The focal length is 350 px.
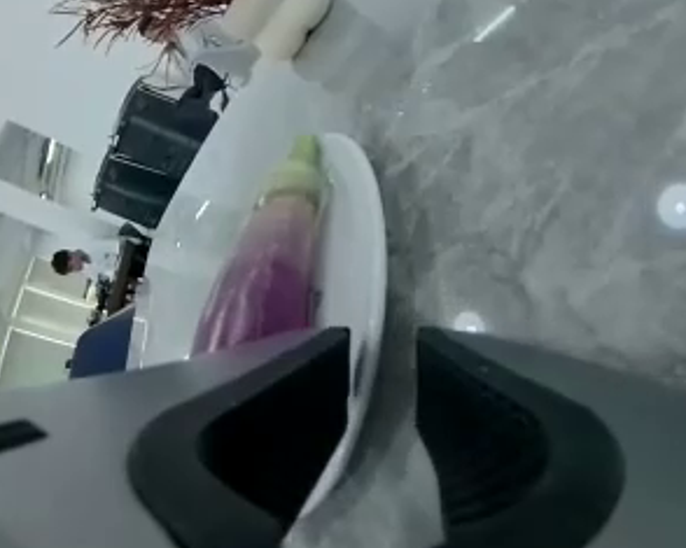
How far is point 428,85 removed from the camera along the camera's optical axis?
0.510ft

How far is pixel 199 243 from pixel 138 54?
332.9cm

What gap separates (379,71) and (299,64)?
0.155 m

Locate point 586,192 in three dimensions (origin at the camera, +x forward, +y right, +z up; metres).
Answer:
(0.091, 0.074, 0.021)

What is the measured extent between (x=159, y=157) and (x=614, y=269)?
11.969ft

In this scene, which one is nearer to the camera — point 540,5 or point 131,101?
point 540,5

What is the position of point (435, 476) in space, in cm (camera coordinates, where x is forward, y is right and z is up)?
(12.0, 3.0, -7.2)

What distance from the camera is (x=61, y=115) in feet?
9.940

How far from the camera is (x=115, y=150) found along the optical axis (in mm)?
2954

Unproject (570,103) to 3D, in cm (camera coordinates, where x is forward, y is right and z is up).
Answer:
(9.6, 7.9, 5.5)

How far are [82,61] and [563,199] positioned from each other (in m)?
4.015

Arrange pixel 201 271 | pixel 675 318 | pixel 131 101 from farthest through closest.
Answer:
1. pixel 131 101
2. pixel 201 271
3. pixel 675 318

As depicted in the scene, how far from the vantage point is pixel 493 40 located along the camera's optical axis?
0.410 ft

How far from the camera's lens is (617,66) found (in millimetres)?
82

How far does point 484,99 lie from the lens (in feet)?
0.415

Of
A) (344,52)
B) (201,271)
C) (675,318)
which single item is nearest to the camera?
(675,318)

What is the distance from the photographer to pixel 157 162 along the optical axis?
122.33 inches

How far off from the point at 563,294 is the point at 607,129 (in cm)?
5.4

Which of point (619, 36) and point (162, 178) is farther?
point (162, 178)

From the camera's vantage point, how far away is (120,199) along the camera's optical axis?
11.188ft

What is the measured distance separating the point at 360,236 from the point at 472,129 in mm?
68

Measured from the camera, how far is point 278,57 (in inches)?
12.42

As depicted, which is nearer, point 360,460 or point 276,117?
point 360,460
